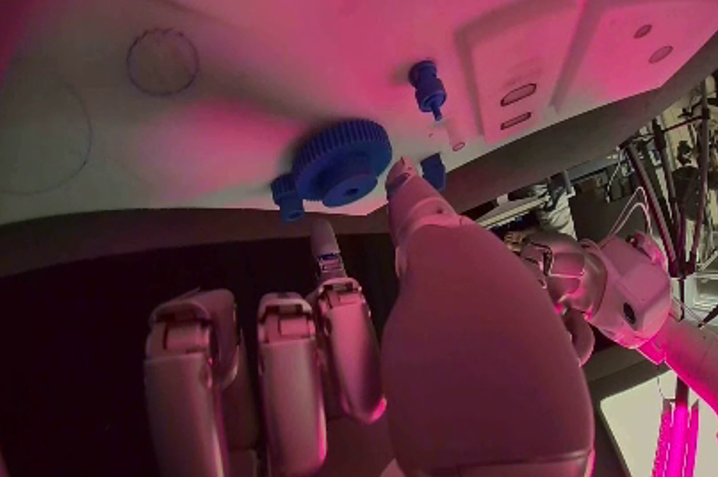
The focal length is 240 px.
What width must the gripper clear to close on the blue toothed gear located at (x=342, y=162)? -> 5.5 cm
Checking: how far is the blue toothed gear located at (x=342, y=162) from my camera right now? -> 12.4 cm
